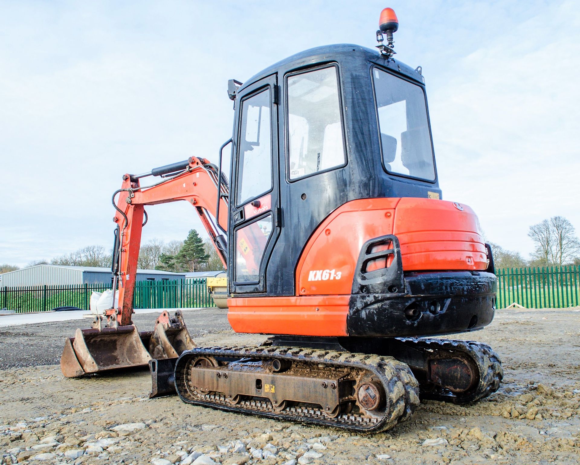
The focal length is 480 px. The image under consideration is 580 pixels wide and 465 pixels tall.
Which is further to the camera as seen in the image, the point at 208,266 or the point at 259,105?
the point at 208,266

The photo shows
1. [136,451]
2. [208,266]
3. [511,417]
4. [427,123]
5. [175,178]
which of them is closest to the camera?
[136,451]

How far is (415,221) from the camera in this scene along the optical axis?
349cm

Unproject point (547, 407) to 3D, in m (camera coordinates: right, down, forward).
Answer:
(2.21, 1.50, 4.13)

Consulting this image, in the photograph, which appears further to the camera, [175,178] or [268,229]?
[175,178]

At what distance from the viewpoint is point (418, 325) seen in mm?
3387

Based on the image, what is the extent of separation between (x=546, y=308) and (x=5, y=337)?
17.9m

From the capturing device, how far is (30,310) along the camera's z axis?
2711 cm

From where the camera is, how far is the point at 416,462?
297 cm

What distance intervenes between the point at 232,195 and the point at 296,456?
95.0 inches

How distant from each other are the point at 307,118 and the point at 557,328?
9.45 metres

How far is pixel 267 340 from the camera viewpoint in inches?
180

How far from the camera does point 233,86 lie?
4.93 metres

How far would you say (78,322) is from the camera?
15.8 metres

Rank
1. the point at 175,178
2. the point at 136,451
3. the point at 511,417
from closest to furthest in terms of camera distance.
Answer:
the point at 136,451
the point at 511,417
the point at 175,178

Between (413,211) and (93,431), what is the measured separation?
118 inches

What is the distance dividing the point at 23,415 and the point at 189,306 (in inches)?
850

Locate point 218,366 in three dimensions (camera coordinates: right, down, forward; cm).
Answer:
(-68, 128, 458)

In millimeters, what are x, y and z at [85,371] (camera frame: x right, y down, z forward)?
(-2511, 1714, 5910)

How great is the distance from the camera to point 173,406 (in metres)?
4.54

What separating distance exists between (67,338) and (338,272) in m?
4.23

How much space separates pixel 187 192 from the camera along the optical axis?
230 inches

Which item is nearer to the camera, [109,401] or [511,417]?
[511,417]
